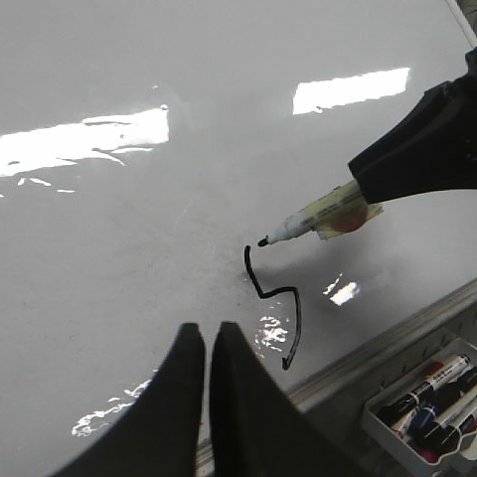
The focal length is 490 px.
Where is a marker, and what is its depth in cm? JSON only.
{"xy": [343, 211], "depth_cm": 32.0}
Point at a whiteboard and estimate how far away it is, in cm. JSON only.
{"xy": [93, 156], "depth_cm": 32.4}
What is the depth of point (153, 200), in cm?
33.5
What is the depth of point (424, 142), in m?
0.289
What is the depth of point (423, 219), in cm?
46.4
